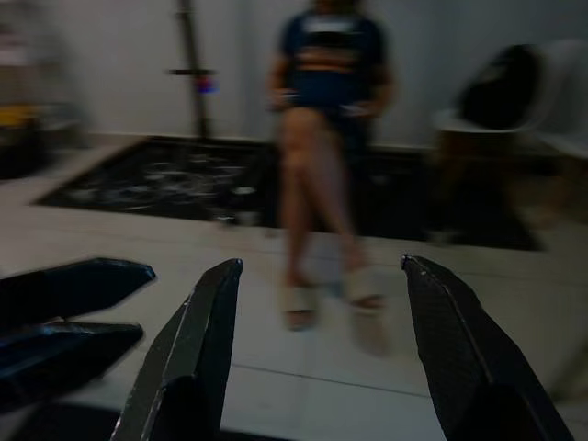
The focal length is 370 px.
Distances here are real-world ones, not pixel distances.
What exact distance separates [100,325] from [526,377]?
0.145 m

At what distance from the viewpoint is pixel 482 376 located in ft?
0.222

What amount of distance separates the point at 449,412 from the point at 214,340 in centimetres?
5.2

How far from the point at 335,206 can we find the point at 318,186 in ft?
0.265

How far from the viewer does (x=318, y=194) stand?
110.8 cm

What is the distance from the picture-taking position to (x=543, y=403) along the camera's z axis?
0.211ft

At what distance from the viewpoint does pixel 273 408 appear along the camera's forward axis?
97.1cm

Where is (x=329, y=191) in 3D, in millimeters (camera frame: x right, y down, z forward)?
(110, -72, 1108)

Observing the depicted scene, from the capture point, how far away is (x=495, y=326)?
7.9 centimetres

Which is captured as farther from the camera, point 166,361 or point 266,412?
point 266,412

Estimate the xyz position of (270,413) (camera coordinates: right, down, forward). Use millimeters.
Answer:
(-56, 512, 958)

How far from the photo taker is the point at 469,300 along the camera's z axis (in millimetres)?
83

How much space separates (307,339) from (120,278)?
1.002 m

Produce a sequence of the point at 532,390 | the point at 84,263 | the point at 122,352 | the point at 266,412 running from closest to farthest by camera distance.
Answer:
the point at 532,390 → the point at 122,352 → the point at 84,263 → the point at 266,412

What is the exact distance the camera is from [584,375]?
0.986 m

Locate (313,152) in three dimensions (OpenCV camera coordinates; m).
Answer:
(0.063, -0.184, 1.094)

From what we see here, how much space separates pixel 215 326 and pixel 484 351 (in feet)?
0.181

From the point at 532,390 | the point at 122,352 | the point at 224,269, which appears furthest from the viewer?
the point at 122,352

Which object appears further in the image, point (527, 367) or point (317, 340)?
point (317, 340)

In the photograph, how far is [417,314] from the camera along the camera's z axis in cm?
10.4

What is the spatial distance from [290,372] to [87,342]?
3.267 feet

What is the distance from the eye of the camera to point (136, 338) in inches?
5.71

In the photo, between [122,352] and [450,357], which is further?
[122,352]
